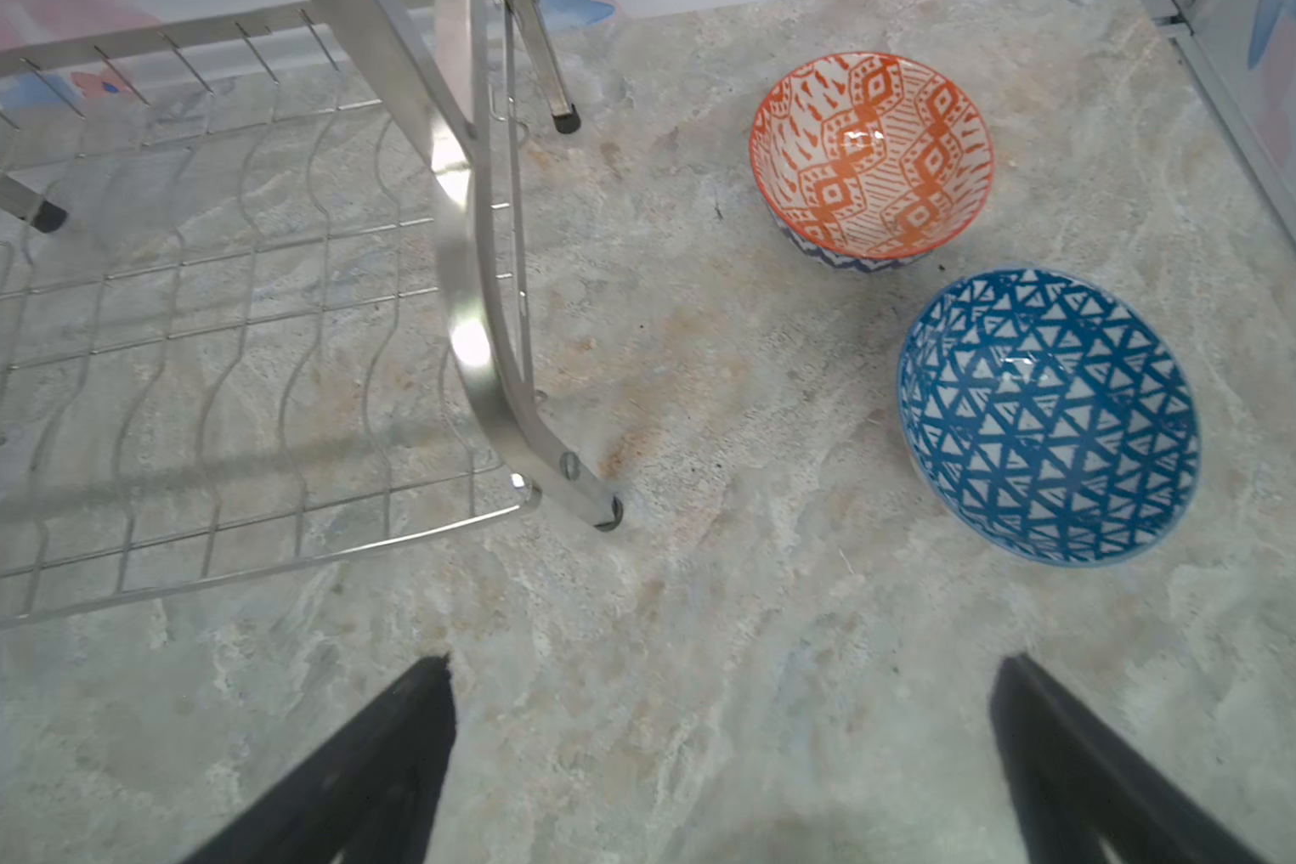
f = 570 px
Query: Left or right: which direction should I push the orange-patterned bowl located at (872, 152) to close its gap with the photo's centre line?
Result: left
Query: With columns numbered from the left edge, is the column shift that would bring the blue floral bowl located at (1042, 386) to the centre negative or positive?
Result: negative
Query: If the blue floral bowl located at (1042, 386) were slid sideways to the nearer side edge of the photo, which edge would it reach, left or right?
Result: right
